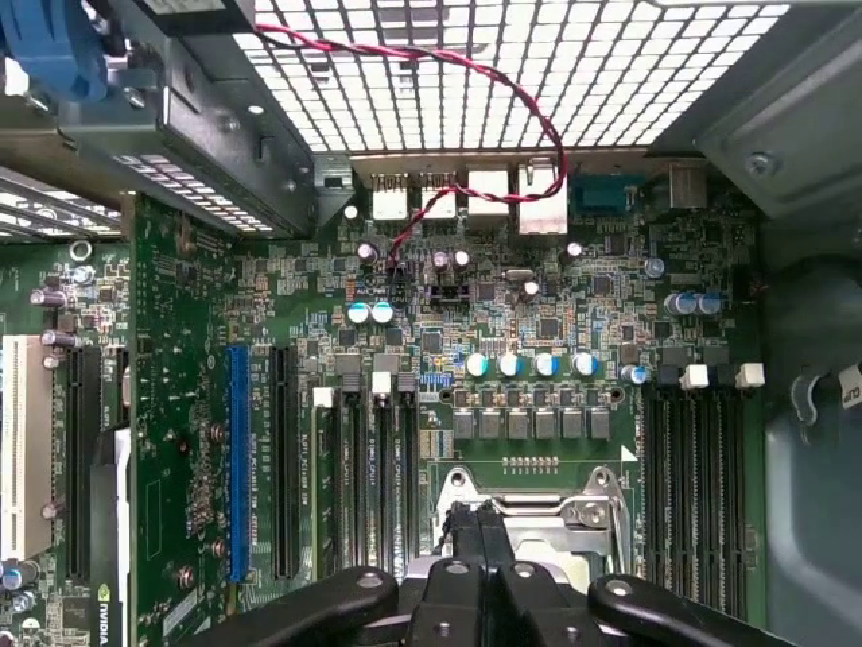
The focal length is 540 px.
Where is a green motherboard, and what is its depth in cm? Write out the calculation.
Position in the image: (315, 384)
Edges: (53, 422), (760, 413)
Apparent span = √((760 - 53)² + (422 - 413)²) = 707 px
Actual span ≈ 28.1 cm
Depth = focal length · actual span / apparent span = 540 · 28.1 / 707 = 21.5 cm
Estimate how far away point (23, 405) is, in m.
0.20
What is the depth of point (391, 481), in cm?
20.7
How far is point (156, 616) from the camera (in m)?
0.15
